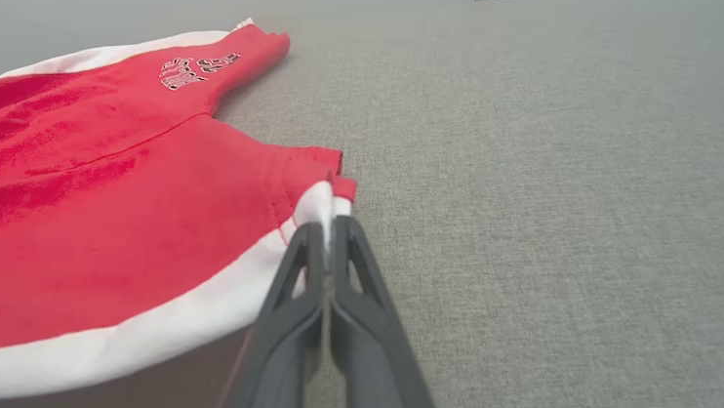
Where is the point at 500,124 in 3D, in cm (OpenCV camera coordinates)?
(7.2, -4.2, 25.9)

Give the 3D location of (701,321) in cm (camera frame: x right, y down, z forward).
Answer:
(11.0, 3.8, 16.5)

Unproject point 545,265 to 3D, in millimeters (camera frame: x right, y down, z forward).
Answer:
(69, 23, 188)

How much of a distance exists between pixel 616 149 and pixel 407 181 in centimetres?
9.8

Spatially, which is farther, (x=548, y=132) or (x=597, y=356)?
(x=548, y=132)

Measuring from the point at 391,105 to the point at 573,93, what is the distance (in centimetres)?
10.0

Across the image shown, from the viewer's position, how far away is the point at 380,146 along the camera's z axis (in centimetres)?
25.4

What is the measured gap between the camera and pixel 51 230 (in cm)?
21.0

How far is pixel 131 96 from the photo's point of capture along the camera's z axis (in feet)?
0.998

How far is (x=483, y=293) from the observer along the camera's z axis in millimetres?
182

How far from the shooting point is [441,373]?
0.532ft

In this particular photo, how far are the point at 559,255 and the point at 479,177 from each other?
0.178ft

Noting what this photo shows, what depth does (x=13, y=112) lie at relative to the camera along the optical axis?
30.0 centimetres

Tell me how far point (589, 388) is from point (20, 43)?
0.904 meters

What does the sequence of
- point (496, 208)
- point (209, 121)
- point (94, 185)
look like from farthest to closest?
point (209, 121) → point (94, 185) → point (496, 208)

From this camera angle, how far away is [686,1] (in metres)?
0.364

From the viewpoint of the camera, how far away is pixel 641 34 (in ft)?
1.065

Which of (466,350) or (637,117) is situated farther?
(637,117)

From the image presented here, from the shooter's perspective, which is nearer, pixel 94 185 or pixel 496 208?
pixel 496 208

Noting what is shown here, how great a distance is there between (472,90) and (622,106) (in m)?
0.077

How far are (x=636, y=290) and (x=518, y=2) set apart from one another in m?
0.293

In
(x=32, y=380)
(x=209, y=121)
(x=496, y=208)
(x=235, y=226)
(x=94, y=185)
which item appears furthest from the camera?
(x=209, y=121)

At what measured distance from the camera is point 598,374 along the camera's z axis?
0.514 feet
